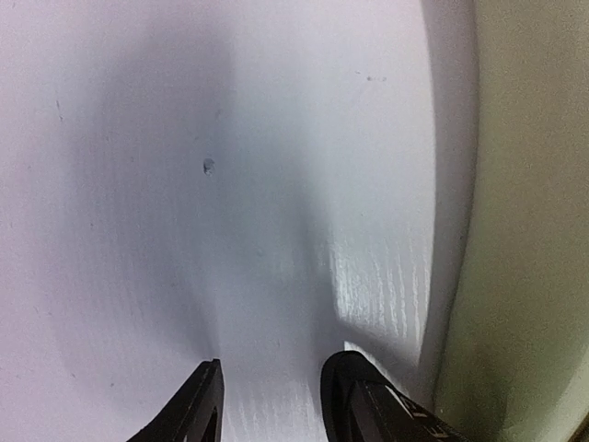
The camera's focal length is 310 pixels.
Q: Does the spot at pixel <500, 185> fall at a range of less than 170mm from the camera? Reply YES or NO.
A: YES.
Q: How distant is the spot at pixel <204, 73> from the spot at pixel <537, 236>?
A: 114mm.
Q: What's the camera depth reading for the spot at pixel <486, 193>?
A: 91mm.
